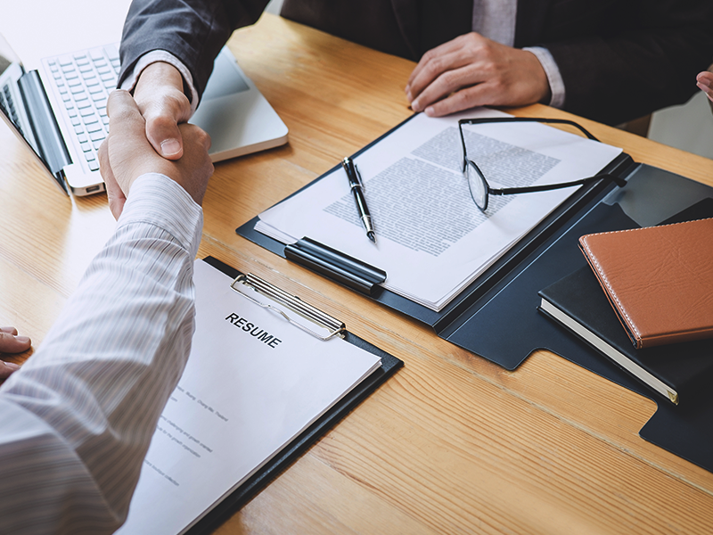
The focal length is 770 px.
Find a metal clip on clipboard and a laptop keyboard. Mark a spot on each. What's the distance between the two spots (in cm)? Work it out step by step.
Metal clip on clipboard: pixel (290, 305), depth ~ 64.1 cm
Laptop keyboard: pixel (86, 94), depth ~ 88.1 cm
Offset in the image plane ~ 34.1 cm
Depth offset = 88.1 - 64.1 = 24.0 cm
Total distance = sqrt(offset in the image plane**2 + depth offset**2) = sqrt(34.1**2 + 24.0**2) = 41.7 cm
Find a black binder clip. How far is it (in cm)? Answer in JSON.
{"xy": [335, 265], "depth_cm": 67.2}
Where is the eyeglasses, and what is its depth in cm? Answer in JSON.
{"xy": [483, 185], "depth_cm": 71.8}
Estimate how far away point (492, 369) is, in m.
0.601
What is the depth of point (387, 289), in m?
0.657
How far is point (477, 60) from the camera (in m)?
0.892
